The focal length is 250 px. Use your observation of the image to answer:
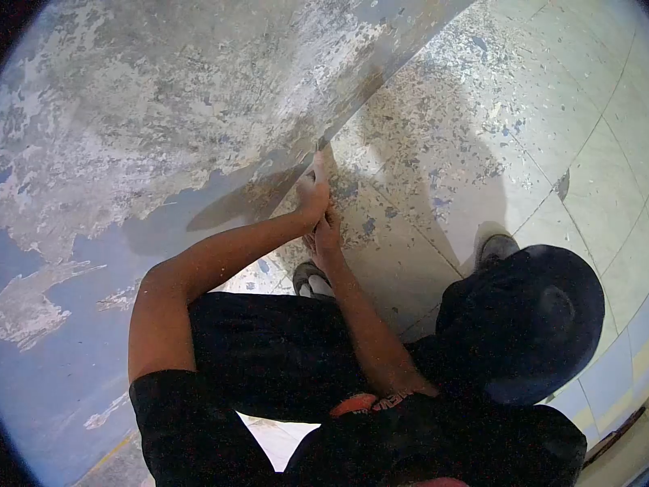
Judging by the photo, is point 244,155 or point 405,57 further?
point 405,57

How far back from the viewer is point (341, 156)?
51.5 cm

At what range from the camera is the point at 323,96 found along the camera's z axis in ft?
1.154

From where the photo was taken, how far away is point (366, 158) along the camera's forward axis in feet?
1.633

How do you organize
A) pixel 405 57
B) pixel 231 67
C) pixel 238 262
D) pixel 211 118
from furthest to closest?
pixel 405 57 → pixel 238 262 → pixel 211 118 → pixel 231 67

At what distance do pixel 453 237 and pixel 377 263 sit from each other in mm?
177

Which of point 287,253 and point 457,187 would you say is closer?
point 457,187

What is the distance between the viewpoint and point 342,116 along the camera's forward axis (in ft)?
1.507

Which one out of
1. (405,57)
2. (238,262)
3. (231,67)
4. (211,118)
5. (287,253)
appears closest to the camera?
(231,67)

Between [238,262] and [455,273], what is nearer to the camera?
[238,262]

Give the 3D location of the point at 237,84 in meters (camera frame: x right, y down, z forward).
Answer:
(-0.095, -0.167, 0.214)

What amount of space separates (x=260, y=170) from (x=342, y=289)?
0.252 m

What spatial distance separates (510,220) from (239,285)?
710 mm

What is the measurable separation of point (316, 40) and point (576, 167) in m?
0.595

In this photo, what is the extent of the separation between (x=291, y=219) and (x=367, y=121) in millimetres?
290

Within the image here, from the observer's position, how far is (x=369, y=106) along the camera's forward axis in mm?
471

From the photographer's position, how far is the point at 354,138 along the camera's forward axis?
0.498 metres

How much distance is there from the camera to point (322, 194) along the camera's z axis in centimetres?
41.6

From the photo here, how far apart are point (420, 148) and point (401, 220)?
6.18 inches

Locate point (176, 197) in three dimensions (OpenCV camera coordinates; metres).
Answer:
(-0.191, -0.059, 0.276)

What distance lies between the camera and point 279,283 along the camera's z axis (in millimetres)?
637

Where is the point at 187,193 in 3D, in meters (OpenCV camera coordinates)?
(-0.183, -0.066, 0.292)

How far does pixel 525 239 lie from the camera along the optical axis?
0.413 m
